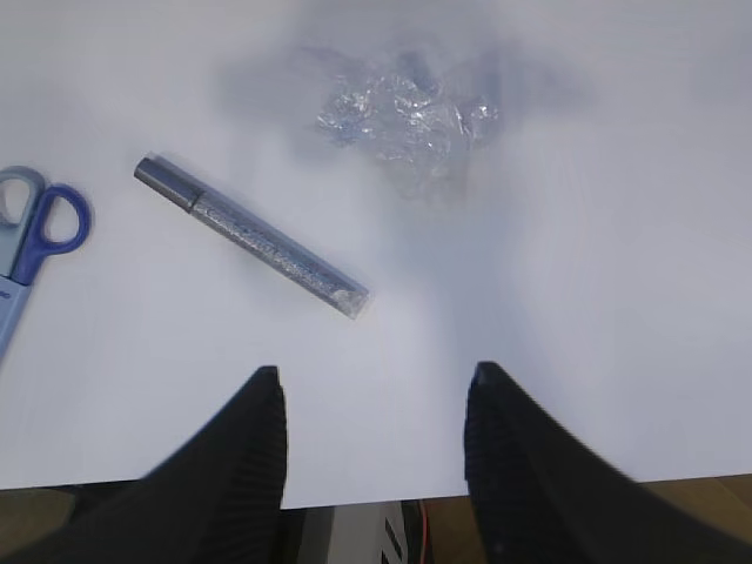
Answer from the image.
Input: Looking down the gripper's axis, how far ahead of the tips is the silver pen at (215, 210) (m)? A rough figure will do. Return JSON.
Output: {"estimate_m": 0.17}
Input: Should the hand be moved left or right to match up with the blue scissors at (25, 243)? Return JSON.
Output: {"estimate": "left"}
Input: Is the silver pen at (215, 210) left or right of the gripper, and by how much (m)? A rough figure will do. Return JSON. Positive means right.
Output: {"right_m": -0.07}
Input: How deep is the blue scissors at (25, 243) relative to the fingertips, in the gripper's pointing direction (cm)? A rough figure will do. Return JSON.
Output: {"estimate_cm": 18}
